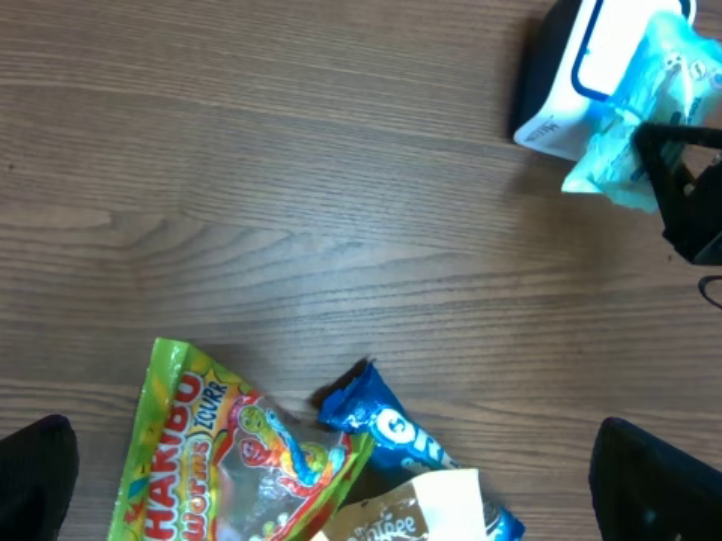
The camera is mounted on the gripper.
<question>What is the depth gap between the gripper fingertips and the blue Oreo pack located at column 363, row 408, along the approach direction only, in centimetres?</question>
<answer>20</answer>
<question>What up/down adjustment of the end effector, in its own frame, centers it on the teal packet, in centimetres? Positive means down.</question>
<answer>-5</answer>
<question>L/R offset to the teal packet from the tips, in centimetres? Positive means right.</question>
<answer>23</answer>
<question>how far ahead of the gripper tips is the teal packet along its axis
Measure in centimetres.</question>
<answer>26</answer>
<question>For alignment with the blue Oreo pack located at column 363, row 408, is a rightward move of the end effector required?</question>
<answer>Yes</answer>
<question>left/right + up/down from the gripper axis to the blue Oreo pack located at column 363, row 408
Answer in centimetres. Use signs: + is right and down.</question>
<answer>3, 17</answer>
